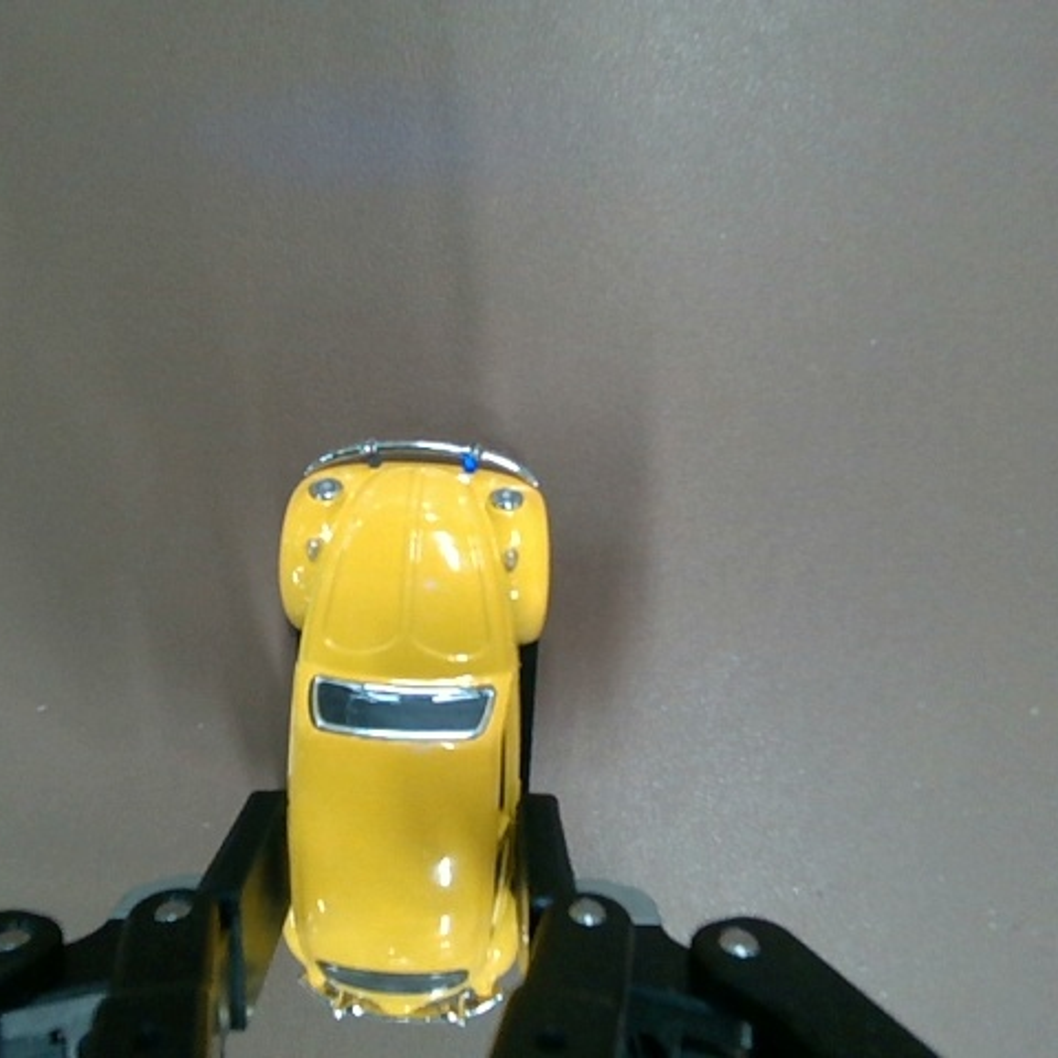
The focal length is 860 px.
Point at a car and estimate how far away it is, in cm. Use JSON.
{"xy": [417, 549], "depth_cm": 13.1}
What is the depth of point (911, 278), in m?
0.15
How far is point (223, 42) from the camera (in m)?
0.15
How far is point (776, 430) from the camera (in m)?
0.16
